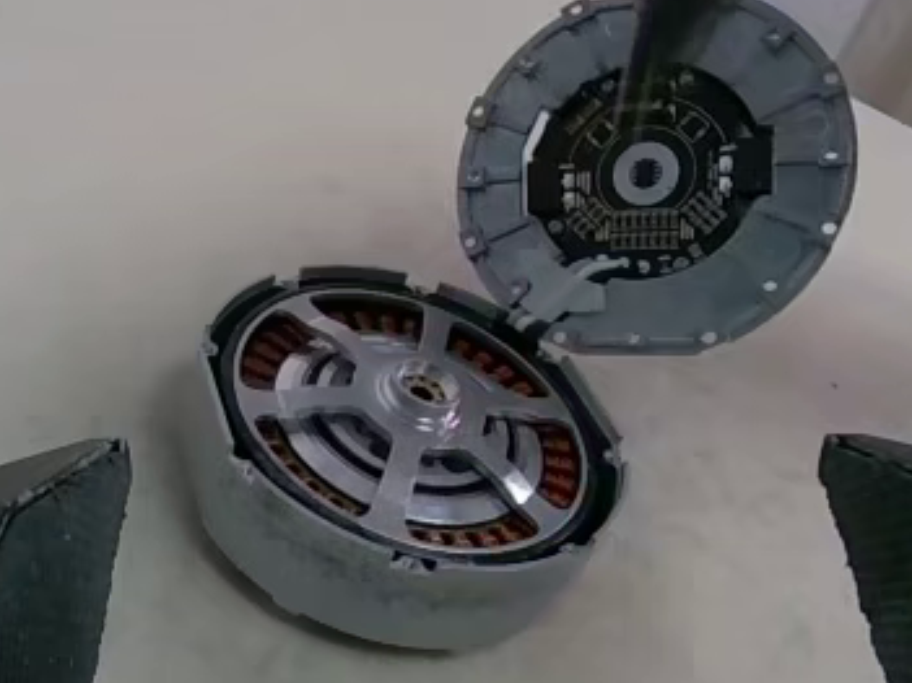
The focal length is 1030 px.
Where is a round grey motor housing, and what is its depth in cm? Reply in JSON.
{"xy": [404, 466], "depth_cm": 20.9}
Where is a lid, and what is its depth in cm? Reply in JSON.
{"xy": [658, 237], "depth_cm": 24.1}
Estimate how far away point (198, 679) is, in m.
0.188
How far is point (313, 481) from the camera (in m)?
0.200
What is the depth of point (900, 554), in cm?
8.8
